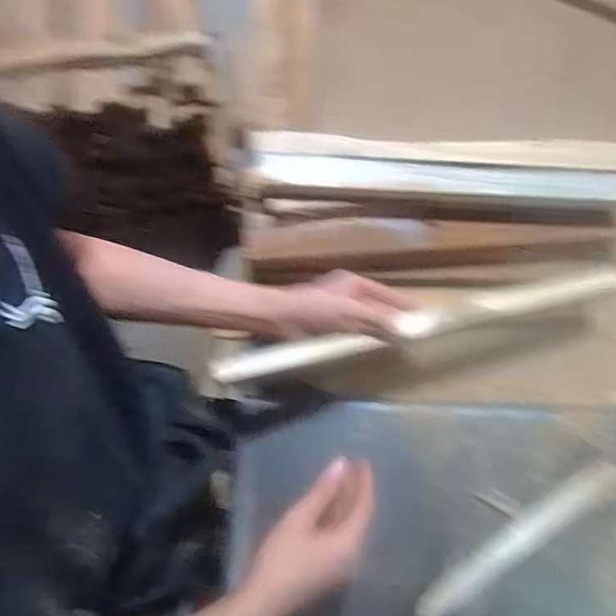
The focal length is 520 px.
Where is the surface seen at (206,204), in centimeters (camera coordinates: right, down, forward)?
(-25.9, -26.6, 134.8)

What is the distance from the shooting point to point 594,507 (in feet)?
1.98

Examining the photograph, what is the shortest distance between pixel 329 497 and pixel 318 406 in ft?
0.57

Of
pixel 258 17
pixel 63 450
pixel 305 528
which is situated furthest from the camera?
pixel 258 17

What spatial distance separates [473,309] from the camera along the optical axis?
1.876 feet

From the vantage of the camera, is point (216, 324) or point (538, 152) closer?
point (216, 324)

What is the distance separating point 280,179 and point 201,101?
0.35 m

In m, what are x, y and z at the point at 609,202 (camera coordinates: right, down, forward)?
(0.363, -0.127, 0.619)

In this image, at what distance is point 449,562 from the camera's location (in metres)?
0.59

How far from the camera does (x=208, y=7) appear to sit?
0.92 m

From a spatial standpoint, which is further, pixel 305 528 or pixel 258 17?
pixel 258 17

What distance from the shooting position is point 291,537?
0.45m

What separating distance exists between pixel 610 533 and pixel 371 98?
81.2 centimetres

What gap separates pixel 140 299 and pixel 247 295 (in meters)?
0.10

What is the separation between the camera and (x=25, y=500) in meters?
0.26

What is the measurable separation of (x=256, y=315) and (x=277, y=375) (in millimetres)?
154

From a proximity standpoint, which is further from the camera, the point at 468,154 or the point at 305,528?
the point at 468,154

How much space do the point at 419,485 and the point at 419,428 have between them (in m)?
0.07

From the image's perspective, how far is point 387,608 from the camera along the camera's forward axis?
1.885ft

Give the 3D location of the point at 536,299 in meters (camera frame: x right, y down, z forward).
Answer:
(0.255, -0.010, 0.578)

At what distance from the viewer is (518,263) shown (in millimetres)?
671

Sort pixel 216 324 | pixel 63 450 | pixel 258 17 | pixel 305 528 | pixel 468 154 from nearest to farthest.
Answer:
pixel 63 450 < pixel 305 528 < pixel 216 324 < pixel 468 154 < pixel 258 17

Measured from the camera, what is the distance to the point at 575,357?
0.68m
